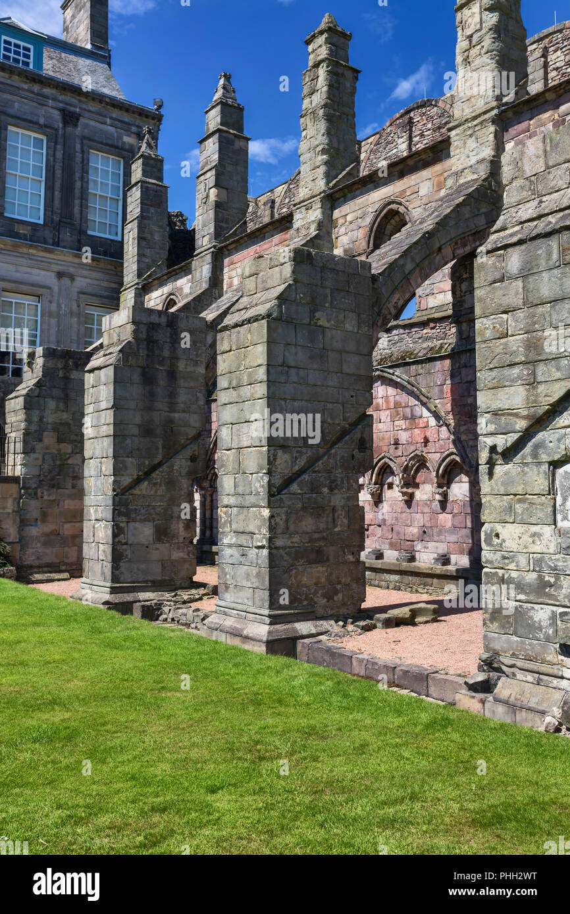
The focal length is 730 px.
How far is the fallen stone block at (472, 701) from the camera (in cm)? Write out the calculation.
Opposite edges: (455, 696), (484, 704)
Real size ~ 23.7 cm
Apparent size = sqrt((484 - 455)**2 + (704 - 696)**2) = 30 px
Distance from the camera = focal length * real size / apparent size = 730 * 23.7 / 30 = 576.7 cm
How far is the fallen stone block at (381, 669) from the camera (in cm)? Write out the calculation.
Opposite edges: (365, 667), (394, 672)
Real size ~ 26.1 cm
Apparent size = sqrt((394 - 365)**2 + (672 - 667)**2) = 29 px
Distance from the camera = focal length * real size / apparent size = 730 * 26.1 / 29 = 657.0 cm
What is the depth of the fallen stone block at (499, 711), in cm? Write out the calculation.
Opposite edges: (484, 705), (515, 719)
Real size ~ 25.5 cm
Apparent size = sqrt((515 - 484)**2 + (719 - 705)**2) = 34 px
Distance from the camera = focal length * real size / apparent size = 730 * 25.5 / 34 = 547.5 cm
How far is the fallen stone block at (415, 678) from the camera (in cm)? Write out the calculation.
Opposite edges: (394, 676), (427, 681)
Real size ~ 28.5 cm
Apparent size = sqrt((427 - 394)**2 + (681 - 676)**2) = 33 px
Distance from the camera = focal length * real size / apparent size = 730 * 28.5 / 33 = 630.5 cm
